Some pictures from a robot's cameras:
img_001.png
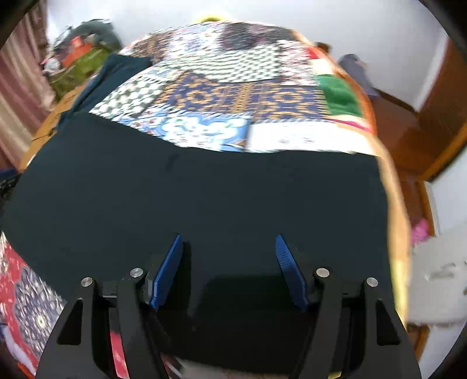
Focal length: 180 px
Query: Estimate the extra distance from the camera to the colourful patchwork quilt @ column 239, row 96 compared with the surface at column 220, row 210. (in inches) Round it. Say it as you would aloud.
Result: six inches
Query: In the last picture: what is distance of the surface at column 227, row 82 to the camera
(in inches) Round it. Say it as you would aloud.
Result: thirteen inches
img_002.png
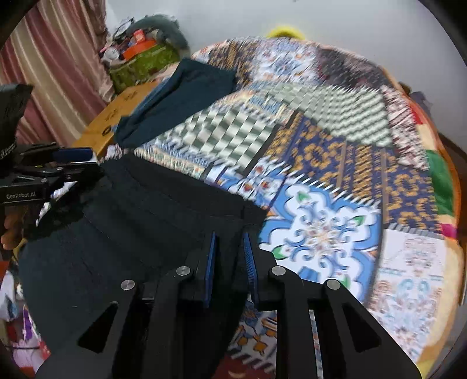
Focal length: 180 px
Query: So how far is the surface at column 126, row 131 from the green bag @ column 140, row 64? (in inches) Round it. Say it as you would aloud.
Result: forty-six inches
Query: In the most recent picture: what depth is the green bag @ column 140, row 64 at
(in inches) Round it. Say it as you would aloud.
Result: forty-one inches
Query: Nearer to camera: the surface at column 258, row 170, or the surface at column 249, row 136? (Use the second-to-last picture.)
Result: the surface at column 258, row 170
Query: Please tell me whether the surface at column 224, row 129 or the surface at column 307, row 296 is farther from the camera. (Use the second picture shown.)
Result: the surface at column 224, row 129
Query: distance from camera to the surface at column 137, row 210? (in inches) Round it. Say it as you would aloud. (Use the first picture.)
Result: six inches
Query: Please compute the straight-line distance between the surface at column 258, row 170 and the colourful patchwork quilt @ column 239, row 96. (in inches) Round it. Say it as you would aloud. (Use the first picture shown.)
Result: eight inches
